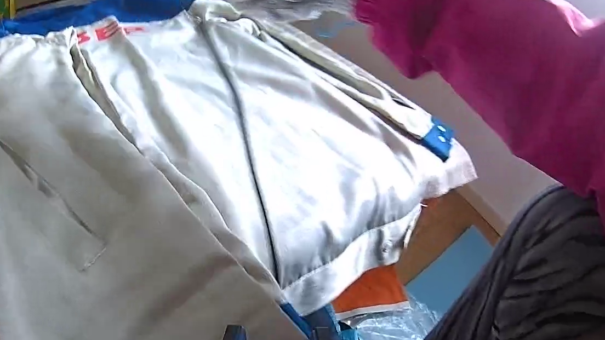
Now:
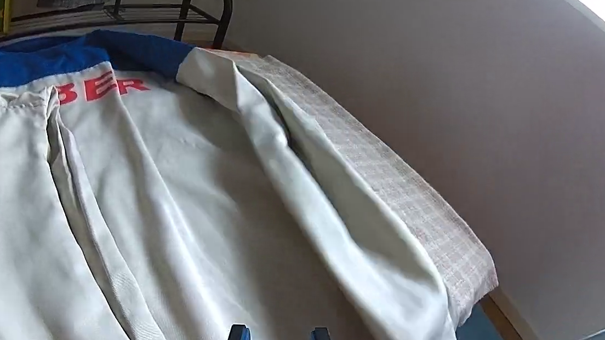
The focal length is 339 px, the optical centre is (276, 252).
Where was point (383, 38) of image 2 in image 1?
out of view
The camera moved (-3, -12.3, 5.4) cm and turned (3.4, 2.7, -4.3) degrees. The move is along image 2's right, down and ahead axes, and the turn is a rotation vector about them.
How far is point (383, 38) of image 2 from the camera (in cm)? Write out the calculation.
Same point in image 1: out of view, so can't triangulate
Estimated depth: about 92.1 cm
